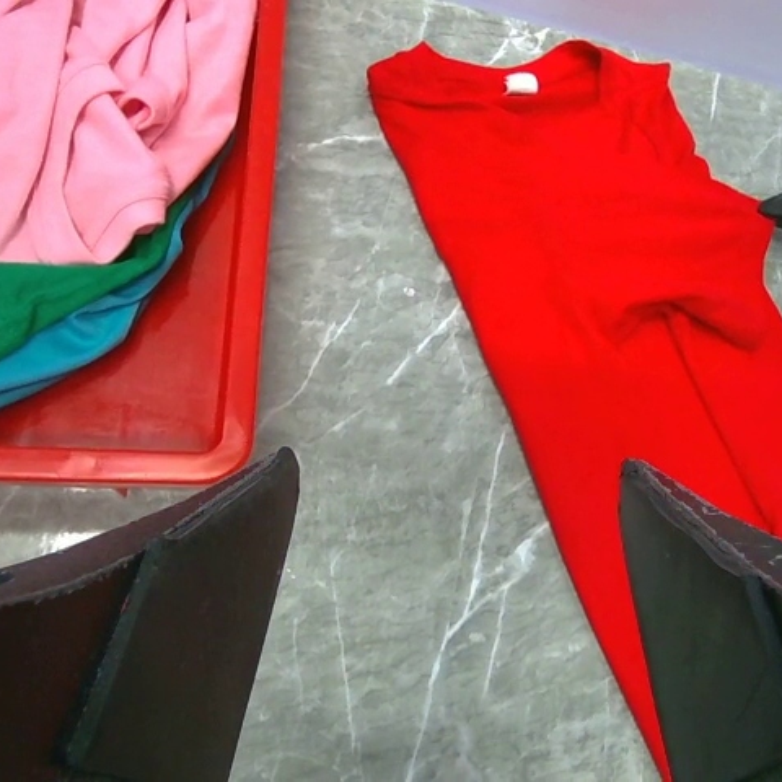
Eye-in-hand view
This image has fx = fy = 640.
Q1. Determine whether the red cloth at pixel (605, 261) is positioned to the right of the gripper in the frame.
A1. Yep.

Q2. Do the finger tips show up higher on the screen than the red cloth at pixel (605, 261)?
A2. Nope.

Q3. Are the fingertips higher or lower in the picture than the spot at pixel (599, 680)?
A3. Higher.

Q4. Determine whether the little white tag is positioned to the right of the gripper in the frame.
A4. Yep.

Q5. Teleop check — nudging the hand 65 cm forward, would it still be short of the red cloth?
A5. Nope.

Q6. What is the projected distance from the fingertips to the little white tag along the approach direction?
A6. Roughly 41.4 cm.

